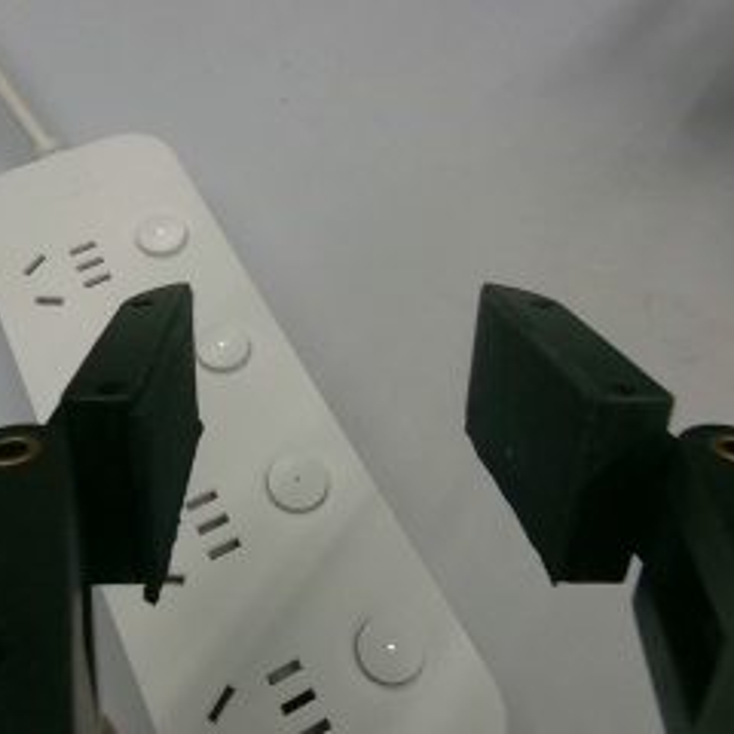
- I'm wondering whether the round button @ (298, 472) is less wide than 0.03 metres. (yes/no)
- yes
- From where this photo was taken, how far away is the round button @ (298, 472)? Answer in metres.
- 0.161 metres
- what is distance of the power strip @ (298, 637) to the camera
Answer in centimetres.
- 14.4 centimetres
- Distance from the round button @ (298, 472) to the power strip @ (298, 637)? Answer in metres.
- 0.037 metres
